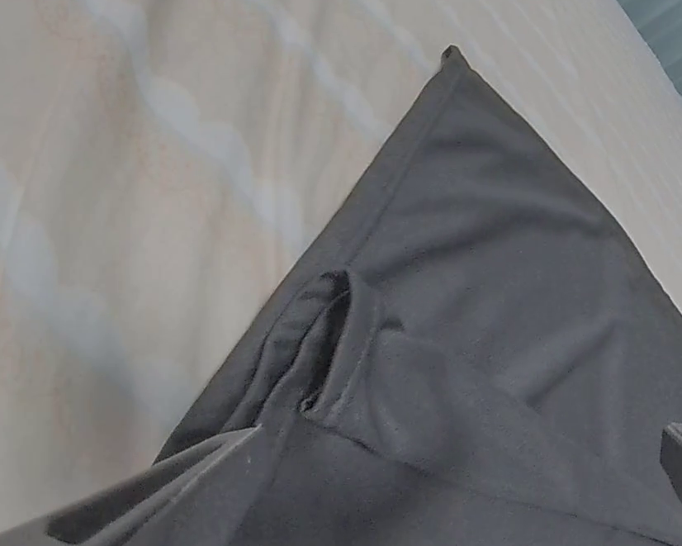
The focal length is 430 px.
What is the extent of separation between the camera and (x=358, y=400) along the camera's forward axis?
0.147 m

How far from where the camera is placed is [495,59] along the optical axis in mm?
302

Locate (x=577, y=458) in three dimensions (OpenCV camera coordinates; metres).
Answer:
(0.115, 0.099, 0.191)

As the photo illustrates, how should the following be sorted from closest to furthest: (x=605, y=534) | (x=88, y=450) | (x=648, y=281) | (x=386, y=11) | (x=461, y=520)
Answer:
(x=88, y=450)
(x=461, y=520)
(x=605, y=534)
(x=386, y=11)
(x=648, y=281)

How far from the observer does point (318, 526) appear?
125 mm

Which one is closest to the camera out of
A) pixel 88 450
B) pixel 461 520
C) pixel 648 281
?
pixel 88 450

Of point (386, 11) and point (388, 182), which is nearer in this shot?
point (388, 182)

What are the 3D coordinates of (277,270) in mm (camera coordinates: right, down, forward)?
(-23, -1, 158)

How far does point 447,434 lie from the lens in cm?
15.8

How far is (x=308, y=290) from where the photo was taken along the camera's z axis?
0.507ft

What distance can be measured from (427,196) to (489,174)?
5.6 centimetres

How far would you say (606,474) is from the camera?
0.198 meters

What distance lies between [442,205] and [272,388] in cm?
11.9

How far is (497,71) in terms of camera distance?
0.297 metres

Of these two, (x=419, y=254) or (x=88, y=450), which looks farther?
(x=419, y=254)

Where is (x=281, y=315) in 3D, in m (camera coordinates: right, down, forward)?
(-0.020, 0.014, 0.148)

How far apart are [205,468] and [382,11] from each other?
10.28 inches

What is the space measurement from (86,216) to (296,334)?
7.6 cm

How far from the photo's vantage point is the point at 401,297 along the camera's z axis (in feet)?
0.573

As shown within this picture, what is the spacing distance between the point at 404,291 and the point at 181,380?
9.1 cm

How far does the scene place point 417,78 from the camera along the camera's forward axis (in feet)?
0.777

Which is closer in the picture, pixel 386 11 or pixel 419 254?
pixel 419 254

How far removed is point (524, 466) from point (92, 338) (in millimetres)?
170
